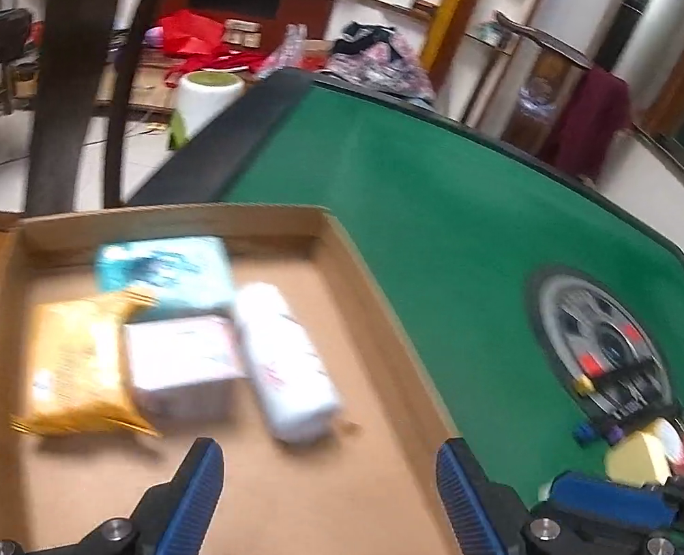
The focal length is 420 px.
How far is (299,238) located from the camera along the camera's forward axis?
28.0 cm

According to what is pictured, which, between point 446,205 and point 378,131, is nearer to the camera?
point 446,205

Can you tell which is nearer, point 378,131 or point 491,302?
point 491,302

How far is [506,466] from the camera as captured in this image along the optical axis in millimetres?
226

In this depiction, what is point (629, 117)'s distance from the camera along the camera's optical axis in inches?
42.22

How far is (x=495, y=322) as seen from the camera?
0.322 m

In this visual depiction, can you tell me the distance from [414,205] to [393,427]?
25.5 centimetres

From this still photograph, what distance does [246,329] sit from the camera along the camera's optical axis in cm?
21.1

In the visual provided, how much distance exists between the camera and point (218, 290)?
21.9cm

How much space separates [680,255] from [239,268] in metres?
0.917

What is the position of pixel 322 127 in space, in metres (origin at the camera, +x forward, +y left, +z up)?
(0.496, 0.022, 0.186)

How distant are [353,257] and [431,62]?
2096mm

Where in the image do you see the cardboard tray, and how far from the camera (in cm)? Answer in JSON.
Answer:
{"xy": [380, 313], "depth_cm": 23.5}

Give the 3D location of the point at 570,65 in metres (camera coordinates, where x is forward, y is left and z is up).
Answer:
(1.084, -0.724, 0.706)

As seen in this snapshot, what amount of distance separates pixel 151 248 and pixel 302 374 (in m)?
0.116

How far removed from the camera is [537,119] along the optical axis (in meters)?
1.216

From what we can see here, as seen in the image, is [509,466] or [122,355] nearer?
[122,355]

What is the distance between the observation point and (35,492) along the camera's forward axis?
0.128 metres
